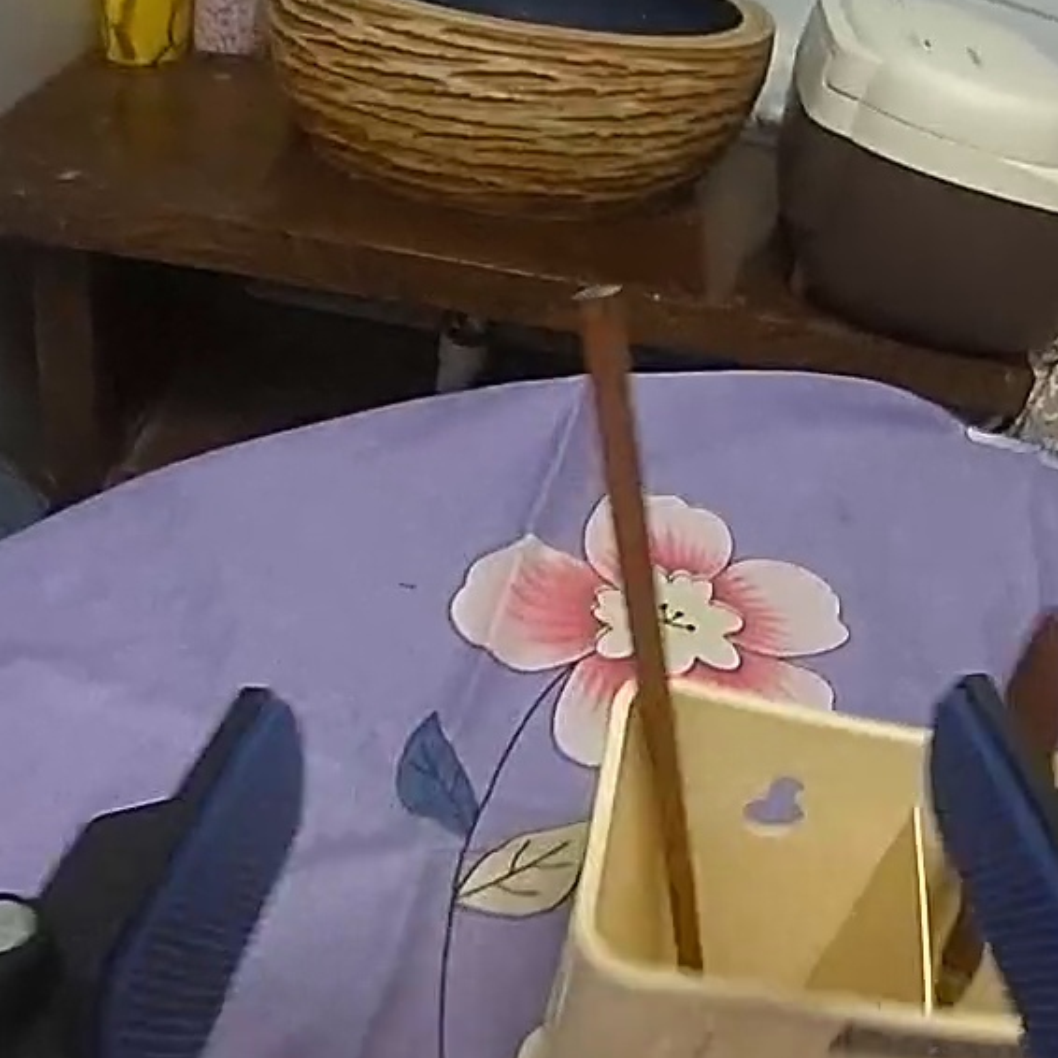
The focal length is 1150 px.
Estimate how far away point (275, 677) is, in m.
0.389
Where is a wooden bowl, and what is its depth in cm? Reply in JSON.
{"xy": [462, 62], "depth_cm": 67.9}
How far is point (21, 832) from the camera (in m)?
0.307
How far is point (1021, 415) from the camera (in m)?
0.778
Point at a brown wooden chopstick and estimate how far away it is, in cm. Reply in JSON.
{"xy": [681, 898], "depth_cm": 23.3}
